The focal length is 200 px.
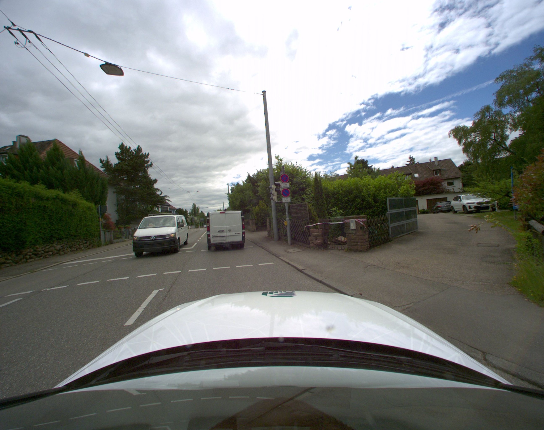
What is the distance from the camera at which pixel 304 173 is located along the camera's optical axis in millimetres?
12912

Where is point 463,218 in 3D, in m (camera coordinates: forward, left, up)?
(13.60, -12.54, -0.29)

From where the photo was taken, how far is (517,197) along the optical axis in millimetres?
4460

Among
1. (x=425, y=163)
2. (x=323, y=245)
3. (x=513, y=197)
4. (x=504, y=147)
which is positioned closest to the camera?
(x=513, y=197)

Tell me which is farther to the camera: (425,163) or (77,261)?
(425,163)

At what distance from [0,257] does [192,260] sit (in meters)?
9.18

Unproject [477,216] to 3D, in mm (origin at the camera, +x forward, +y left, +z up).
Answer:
(13367, -13258, -168)

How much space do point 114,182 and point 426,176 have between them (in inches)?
2210

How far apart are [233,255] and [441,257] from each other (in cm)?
676

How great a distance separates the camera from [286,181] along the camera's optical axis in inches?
387

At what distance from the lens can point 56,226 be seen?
38.6 feet

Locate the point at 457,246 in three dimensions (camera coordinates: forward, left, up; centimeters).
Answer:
(636, -566, -101)

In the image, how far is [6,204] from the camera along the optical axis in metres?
8.72

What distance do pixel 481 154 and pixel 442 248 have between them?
2636cm

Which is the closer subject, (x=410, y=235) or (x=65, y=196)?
(x=410, y=235)

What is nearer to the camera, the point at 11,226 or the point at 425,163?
the point at 11,226

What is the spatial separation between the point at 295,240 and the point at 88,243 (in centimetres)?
1581

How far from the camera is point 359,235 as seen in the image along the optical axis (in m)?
6.87

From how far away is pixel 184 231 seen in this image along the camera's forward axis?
11091mm

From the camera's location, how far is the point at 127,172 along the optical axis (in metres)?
27.1

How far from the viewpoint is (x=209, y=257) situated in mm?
8200

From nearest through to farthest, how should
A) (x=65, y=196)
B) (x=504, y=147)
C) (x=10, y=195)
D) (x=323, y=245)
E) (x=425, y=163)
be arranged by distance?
(x=323, y=245) < (x=10, y=195) < (x=65, y=196) < (x=504, y=147) < (x=425, y=163)

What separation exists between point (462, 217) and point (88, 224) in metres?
26.6
